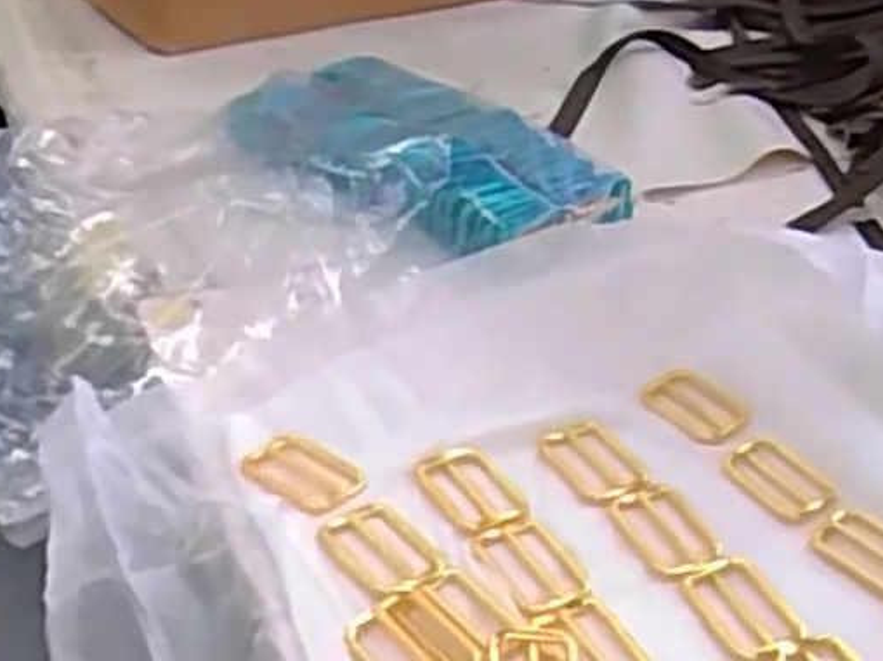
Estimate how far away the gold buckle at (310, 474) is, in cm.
49.2
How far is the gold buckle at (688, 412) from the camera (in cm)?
55.8
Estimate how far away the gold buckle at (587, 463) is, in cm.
51.9
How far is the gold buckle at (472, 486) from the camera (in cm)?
49.4
